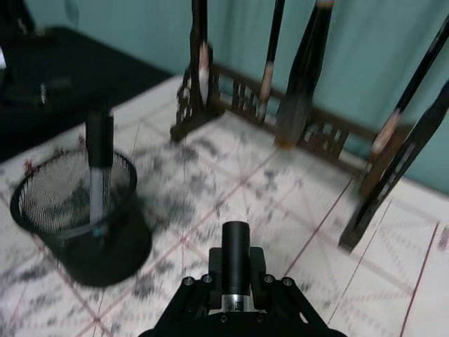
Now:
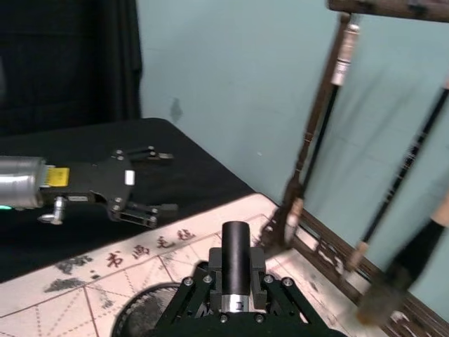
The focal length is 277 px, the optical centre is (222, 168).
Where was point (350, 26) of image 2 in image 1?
out of view
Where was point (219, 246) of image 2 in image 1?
[145, 128]
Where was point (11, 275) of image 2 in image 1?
out of view
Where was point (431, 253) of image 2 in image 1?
[322, 46]
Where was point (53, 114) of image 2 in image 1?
out of view
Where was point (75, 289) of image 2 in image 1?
out of view
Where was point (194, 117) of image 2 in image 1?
[92, 9]
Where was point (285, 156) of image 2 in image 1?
hidden
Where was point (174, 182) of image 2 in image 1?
[85, 83]
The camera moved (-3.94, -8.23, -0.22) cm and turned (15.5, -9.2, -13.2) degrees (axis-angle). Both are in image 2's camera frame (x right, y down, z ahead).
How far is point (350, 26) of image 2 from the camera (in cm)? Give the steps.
Same point in image 1: out of view, so can't triangulate
Estimated depth: about 23.8 cm
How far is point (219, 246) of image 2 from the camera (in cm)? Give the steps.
Same point in image 1: (145, 128)
Lens distortion: small
Without the rotation = (145, 128) rotated by (-15.5, 9.2, 13.2) degrees = (194, 192)
Parallax in y = 192 - 246 = -54 px
Pixels from centre = 192 - 168 = 24 px
Depth = (focal length * move down - pixels from centre * move ahead) / parallax = (277 * (-8.23) - 24 * (-0.22)) / (-54) = (-2279.71 - (-5.28)) / (-54) = -2274.43 / (-54) = 42.1 cm
